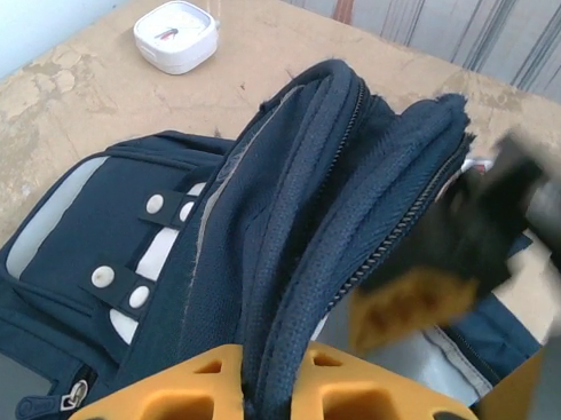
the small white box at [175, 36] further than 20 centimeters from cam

Yes

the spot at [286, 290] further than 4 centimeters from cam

Yes

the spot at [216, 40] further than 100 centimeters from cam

No

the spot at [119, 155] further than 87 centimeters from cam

No

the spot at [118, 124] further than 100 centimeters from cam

No

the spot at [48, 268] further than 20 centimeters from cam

Yes

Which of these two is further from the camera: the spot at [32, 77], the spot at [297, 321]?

spot at [32, 77]

